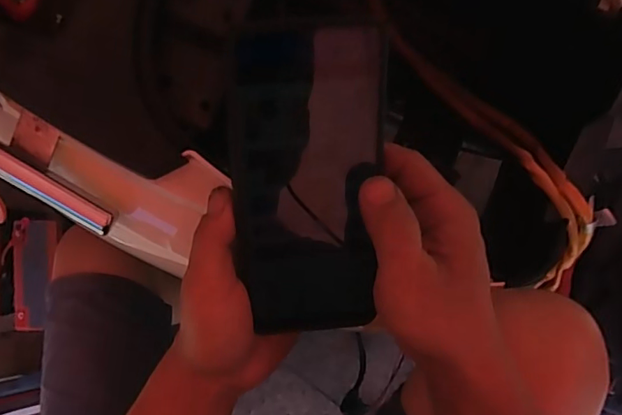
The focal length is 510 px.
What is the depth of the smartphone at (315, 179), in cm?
26.5
